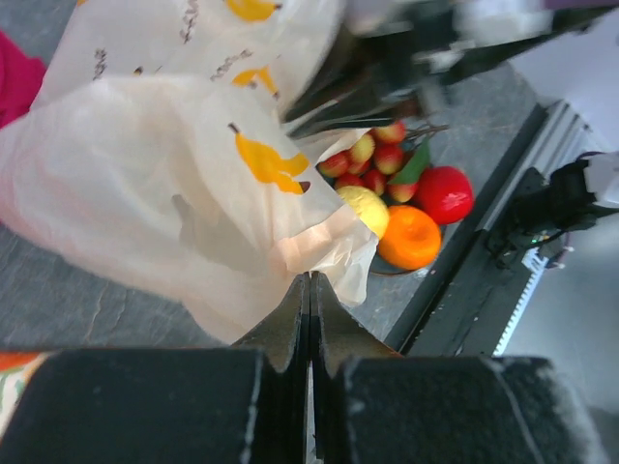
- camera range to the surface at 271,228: 17 cm
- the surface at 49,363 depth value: 3 cm
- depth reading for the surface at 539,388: 3 cm
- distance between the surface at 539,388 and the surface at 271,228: 14 cm
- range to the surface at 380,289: 50 cm
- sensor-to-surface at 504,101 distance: 69 cm
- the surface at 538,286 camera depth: 61 cm
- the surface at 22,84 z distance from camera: 40 cm
